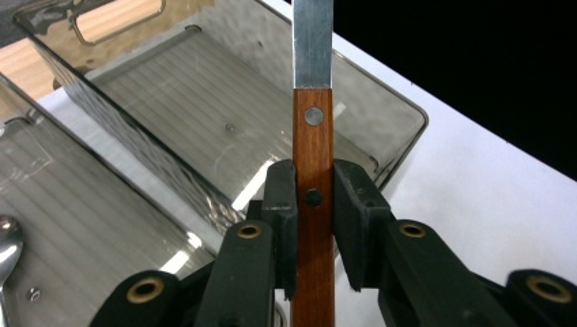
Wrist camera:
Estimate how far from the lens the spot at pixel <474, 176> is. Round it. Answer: 0.30 m
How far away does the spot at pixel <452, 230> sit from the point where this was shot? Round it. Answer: 0.26 m
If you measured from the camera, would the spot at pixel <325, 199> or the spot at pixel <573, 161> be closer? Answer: the spot at pixel <325, 199>
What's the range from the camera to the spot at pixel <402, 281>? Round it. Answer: 0.06 m
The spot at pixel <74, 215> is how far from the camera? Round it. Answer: 0.21 m
